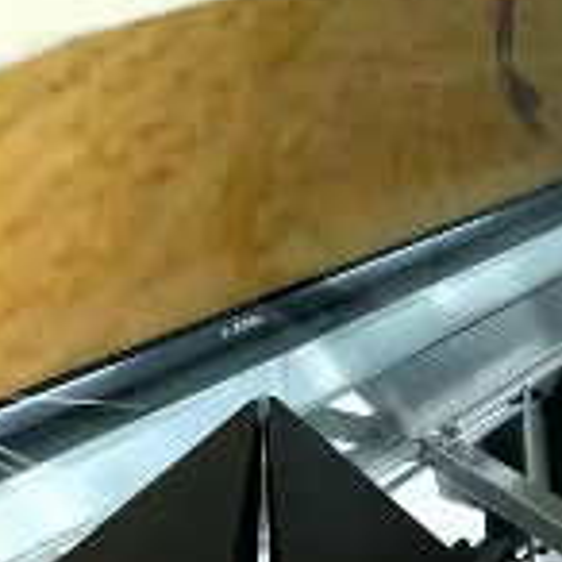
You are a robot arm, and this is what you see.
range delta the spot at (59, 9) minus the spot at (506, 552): -29 centimeters
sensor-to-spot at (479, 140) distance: 65 centimeters
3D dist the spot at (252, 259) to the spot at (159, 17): 14 centimeters
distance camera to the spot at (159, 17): 43 centimeters
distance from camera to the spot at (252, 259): 51 centimeters
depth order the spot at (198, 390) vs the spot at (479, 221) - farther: the spot at (479, 221)
